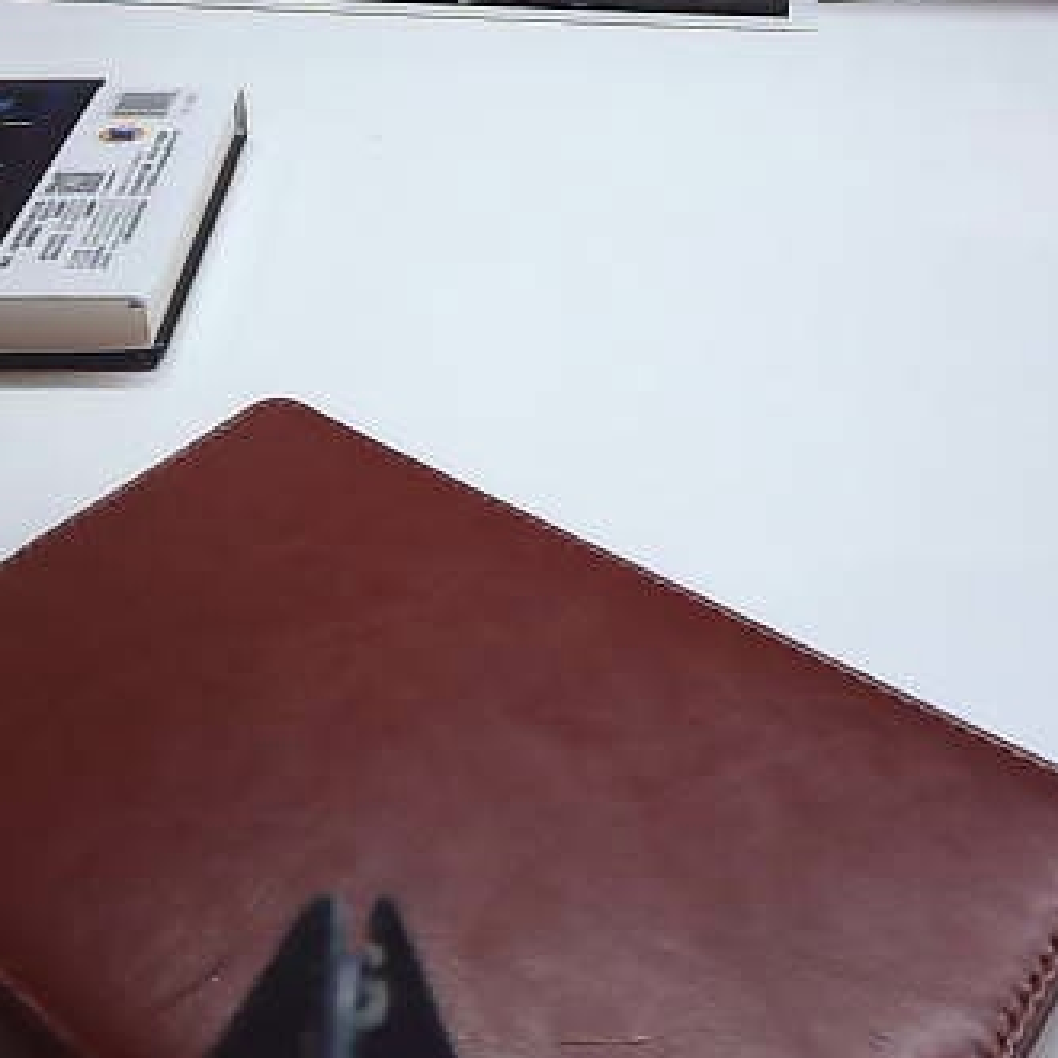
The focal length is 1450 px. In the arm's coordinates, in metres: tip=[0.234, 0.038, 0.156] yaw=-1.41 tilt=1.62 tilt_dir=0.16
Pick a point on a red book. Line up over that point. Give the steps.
Red book: at (463, 774)
Going straight down, the gripper lands: below the image
Offset right in the image ~ -0.004 m
Offset up in the image ~ 0.126 m
Image right, in the arm's axes = (cos(yaw), sin(yaw)) = (cos(-1.41), sin(-1.41)) = (0.160, -0.987)
Image up, in the arm's axes = (-sin(yaw), cos(yaw)) = (0.987, 0.160)
Move = offset right * image right + offset up * image up = -0.004 * (0.160, -0.987) + 0.126 * (0.987, 0.160) = (0.124, 0.024) m
Goal = tip + move = (0.234, 0.038) + (0.124, 0.024) = (0.358, 0.062) m
Distance to move = sqrt(0.124**2 + 0.024**2) = 0.126 m
Lined up before the move (within 0.02 m)? 0.126 >= 0.02, so no
